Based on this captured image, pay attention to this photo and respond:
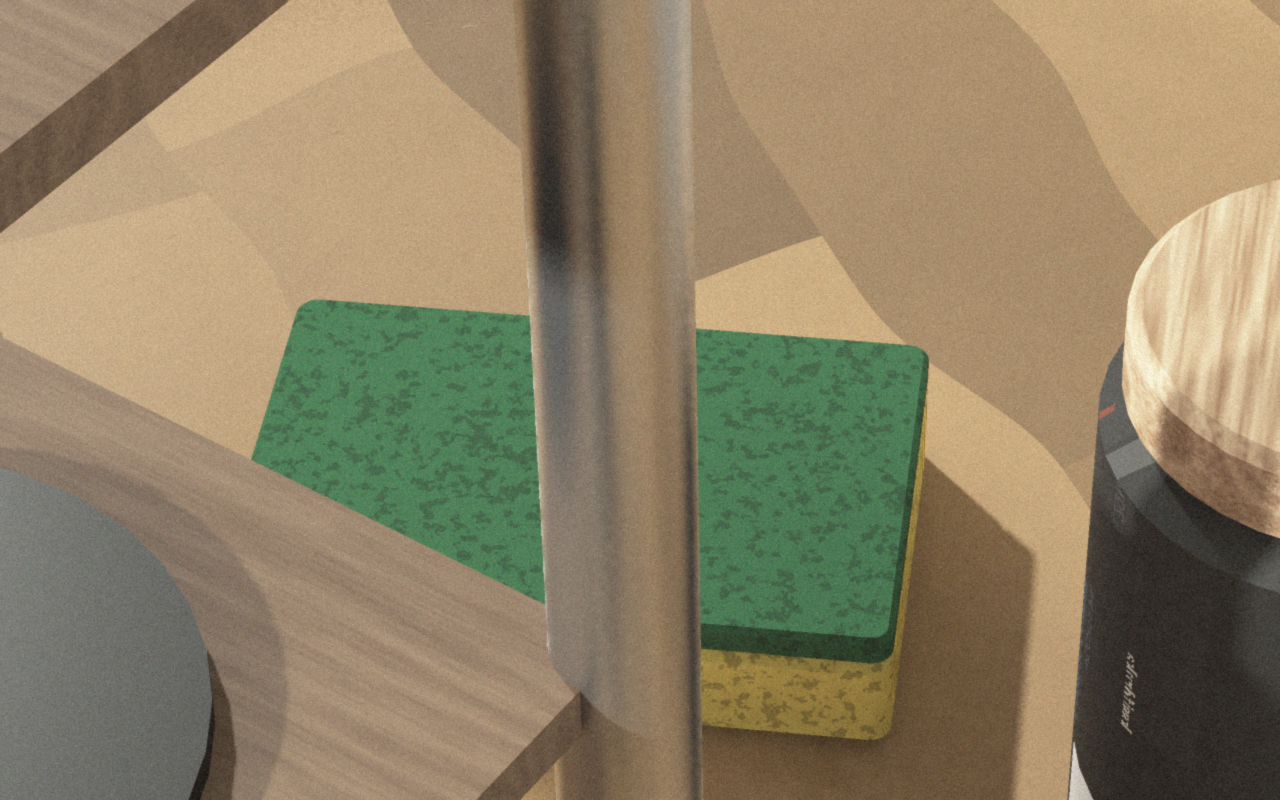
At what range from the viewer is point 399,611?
18.57 inches

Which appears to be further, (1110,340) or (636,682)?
(1110,340)

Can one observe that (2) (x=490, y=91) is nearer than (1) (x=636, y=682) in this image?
No

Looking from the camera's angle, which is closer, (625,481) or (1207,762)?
(625,481)

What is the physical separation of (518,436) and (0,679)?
0.700ft

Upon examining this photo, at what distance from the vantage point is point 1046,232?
73.9 centimetres

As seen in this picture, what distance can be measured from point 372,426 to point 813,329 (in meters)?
0.10

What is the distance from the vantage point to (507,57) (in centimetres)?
78.3

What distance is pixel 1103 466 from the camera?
534 mm

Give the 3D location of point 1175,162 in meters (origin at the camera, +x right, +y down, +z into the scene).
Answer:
(0.104, -0.046, 0.754)

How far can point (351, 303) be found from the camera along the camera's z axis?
2.263ft

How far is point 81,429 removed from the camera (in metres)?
0.50

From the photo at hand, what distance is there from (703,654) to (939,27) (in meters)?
0.20

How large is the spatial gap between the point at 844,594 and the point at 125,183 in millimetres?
195

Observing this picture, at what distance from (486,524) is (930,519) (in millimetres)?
84

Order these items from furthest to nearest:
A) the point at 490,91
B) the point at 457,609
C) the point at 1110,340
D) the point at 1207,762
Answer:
the point at 490,91, the point at 1110,340, the point at 1207,762, the point at 457,609

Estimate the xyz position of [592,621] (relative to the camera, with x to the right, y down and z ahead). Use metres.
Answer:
(-0.006, 0.026, 0.452)

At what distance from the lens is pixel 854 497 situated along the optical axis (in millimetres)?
651

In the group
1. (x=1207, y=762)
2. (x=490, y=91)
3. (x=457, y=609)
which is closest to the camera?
(x=457, y=609)

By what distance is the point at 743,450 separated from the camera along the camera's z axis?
25.98 inches

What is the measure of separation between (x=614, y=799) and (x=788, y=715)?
0.17 meters

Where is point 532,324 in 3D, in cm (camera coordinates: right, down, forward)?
(-1.2, -0.8, 42.8)

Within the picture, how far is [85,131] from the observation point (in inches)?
13.16
